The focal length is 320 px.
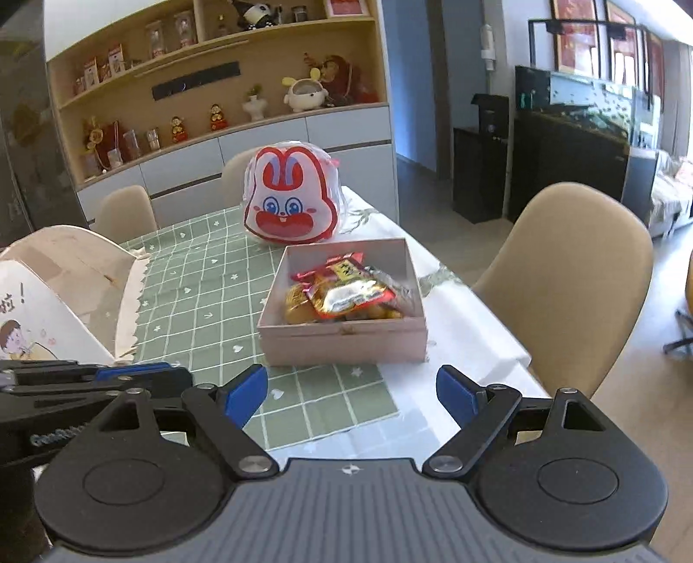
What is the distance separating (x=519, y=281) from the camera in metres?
0.694

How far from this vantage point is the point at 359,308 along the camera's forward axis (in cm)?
36.7

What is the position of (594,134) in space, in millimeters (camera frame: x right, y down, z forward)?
(1374, -898, 1265)

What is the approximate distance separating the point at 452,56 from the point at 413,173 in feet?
4.541

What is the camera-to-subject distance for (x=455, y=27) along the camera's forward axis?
206.3 centimetres

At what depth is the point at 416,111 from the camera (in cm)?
294.2

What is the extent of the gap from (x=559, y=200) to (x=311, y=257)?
55.0 centimetres

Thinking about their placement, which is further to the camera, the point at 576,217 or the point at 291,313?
the point at 576,217

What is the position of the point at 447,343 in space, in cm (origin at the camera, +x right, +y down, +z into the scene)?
(12.4, 6.5, 40.0)

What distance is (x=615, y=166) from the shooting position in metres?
1.217

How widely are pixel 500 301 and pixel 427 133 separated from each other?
286.6 centimetres

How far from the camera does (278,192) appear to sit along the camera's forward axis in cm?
58.7

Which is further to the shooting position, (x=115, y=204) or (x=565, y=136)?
(x=565, y=136)

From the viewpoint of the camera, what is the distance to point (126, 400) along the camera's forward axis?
0.071 metres

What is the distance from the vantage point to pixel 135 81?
1150 millimetres

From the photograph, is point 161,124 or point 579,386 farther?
point 161,124

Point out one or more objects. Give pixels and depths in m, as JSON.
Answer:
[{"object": "snack packets", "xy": [347, 292], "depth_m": 0.385}]

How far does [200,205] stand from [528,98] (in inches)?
84.96
